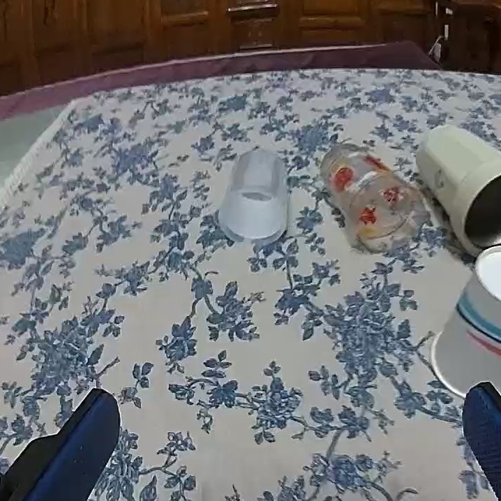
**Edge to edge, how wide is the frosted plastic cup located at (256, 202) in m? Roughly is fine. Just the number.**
0.06

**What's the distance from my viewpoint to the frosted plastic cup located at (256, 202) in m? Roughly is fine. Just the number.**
0.37

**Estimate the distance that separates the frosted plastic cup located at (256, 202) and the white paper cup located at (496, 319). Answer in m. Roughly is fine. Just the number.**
0.23

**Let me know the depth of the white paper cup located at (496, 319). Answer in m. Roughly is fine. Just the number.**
0.22

